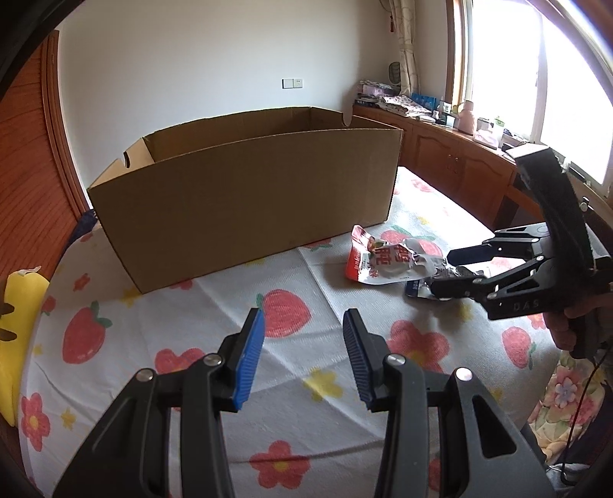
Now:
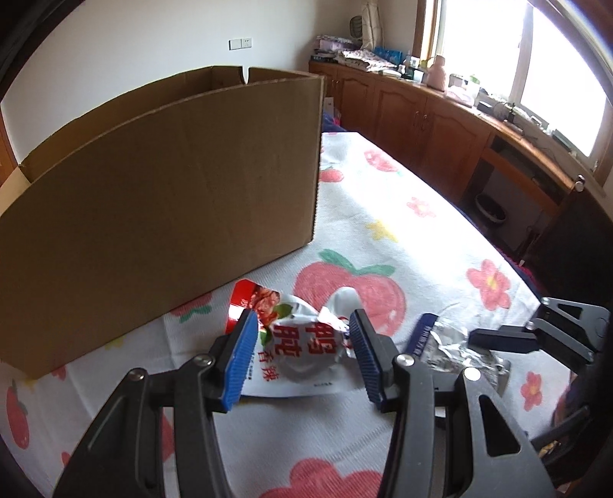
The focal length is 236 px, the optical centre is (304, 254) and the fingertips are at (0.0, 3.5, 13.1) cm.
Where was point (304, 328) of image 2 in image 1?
[393, 247]
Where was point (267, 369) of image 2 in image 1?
[372, 271]
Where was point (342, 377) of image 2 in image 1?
[414, 275]
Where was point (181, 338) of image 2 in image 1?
[314, 258]
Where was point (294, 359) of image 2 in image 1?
[387, 265]
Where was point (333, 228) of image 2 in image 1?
[398, 216]
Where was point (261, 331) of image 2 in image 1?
[367, 253]
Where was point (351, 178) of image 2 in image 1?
[403, 193]
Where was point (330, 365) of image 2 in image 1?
[407, 269]
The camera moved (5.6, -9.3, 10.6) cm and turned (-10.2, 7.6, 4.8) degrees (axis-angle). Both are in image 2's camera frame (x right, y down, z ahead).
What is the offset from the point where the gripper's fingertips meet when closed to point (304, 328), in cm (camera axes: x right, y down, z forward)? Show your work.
Match in image 1: (393, 247)
Lens distortion: small
With the camera's turn undone = (393, 247) rotated by (10.2, -7.6, -4.8) degrees = (358, 199)
Disparity in y = 199 - 328 = -129 px
Pixels from centre = 199 - 254 = -55 px
Depth = (focal length × move down - pixels from centre × move ahead) / disparity = (236 × (-9.3) - (-55) × 10.6) / (-129) = (-2194.8 - (-583)) / (-129) = -1611.8 / (-129) = 12.5 cm
Right of the camera = (x - centre x) × depth / focal length = (304 - 304) × 12.5 / 236 = 0.0 cm
Down from the camera = (y - centre y) × depth / focal length = (328 - 254) × 12.5 / 236 = 3.9 cm
From the fingertips = (right, down, depth) - fingertips = (0.0, 3.9, 12.5) - (0.0, 3.5, 13.1) = (0.0, 0.4, -0.6) cm
Would the fingertips close on that exact spot? yes
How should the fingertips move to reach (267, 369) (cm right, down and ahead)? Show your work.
Match in image 1: (372, 271)
Lens distortion: too large to triangulate
Estimated depth ≈ 12.1 cm
Right of the camera ≈ -2.1 cm
Down from the camera ≈ 6.5 cm
From the fingertips = (right, down, depth) - fingertips = (-2.1, 6.5, 12.1) - (0.0, 3.5, 13.1) = (-2.1, 3.0, -1.0) cm
Would the fingertips close on that exact spot? no
